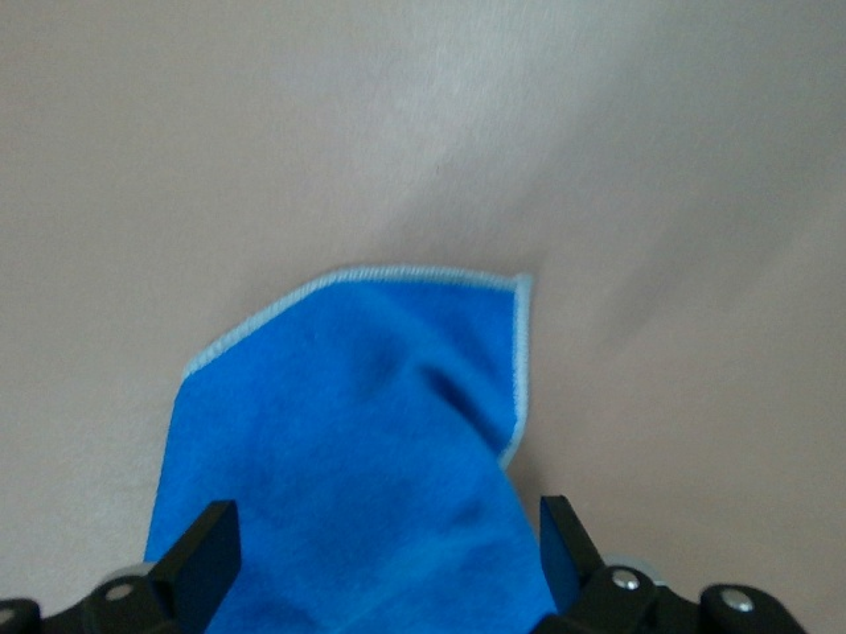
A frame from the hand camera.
Should the end effector go left or right so it's aligned with the cloth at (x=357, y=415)? Tell me briefly.
I'd say left.
The cloth — depth? Tell me briefly.
Estimated at 21.5 cm.
